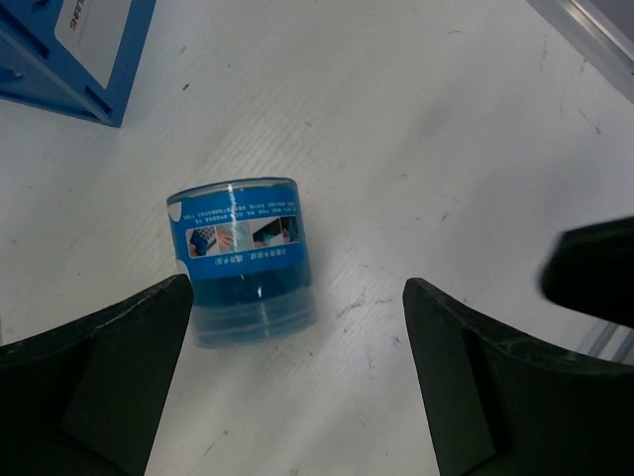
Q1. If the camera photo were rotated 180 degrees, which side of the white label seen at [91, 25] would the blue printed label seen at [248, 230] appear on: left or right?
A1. left

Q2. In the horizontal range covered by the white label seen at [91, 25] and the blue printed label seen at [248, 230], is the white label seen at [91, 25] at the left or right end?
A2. left

